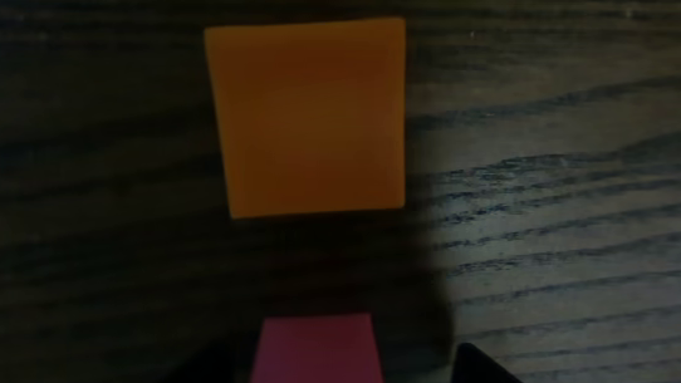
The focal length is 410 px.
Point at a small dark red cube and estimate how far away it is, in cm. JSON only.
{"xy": [318, 374], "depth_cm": 7.8}
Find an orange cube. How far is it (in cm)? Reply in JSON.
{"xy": [308, 116], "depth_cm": 5.4}
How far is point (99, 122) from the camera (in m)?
0.079
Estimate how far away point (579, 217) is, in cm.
9.0
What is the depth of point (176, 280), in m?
0.092
